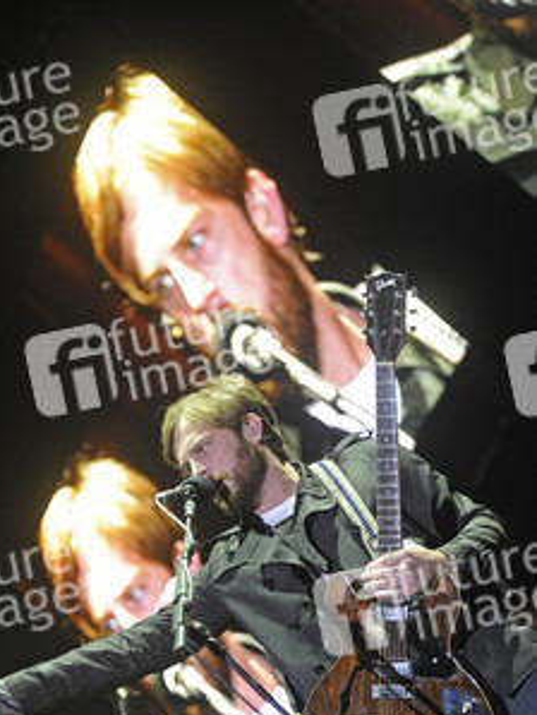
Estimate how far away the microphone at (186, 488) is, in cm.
685.0
